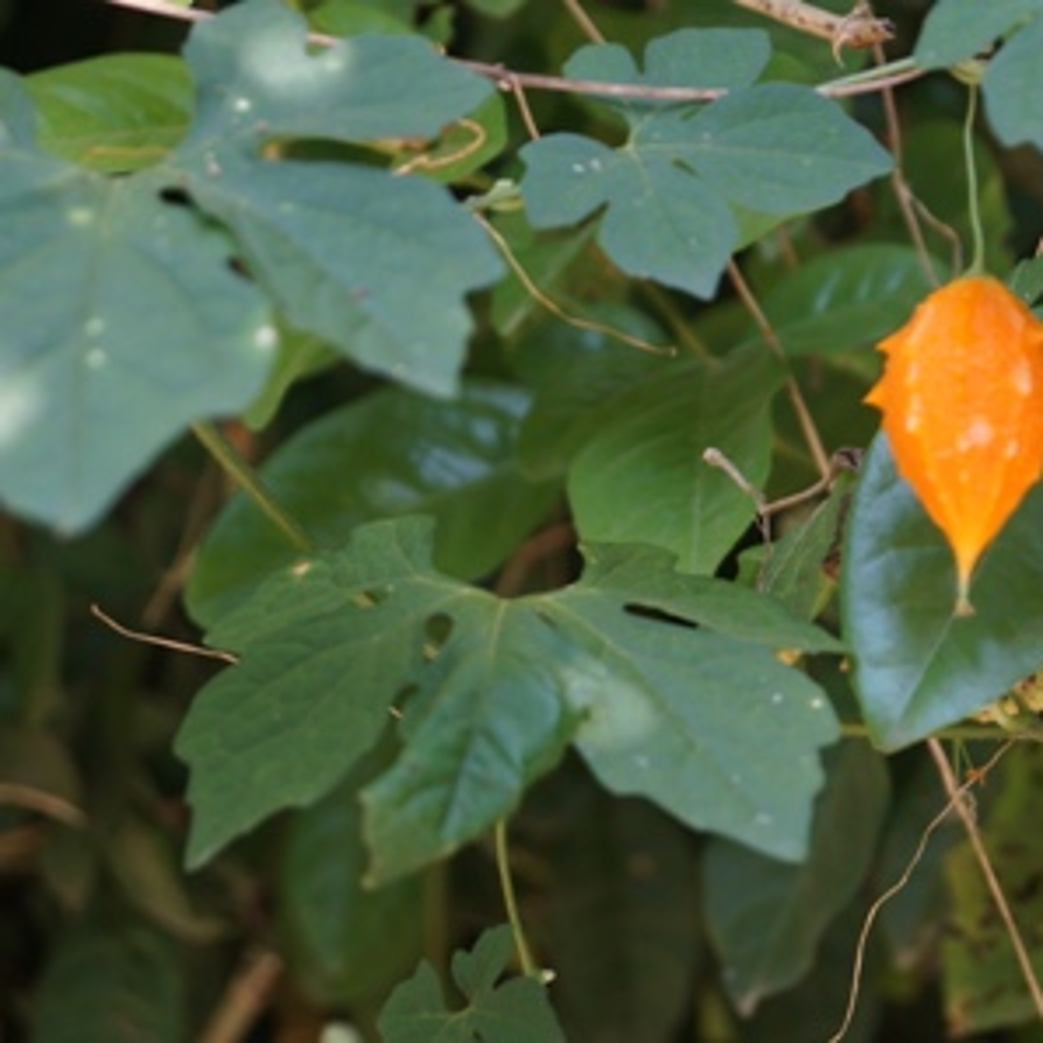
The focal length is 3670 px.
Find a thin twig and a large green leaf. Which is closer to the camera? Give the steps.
Thin twig: at (789, 372), depth ≈ 69.4 cm
Large green leaf: at (498, 701), depth ≈ 49.8 cm
Comparison: 49.8 < 69.4
Answer: large green leaf
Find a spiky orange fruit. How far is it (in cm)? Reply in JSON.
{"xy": [971, 411], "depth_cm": 49.6}
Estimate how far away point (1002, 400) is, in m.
0.498
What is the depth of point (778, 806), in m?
0.480
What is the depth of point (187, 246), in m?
0.455
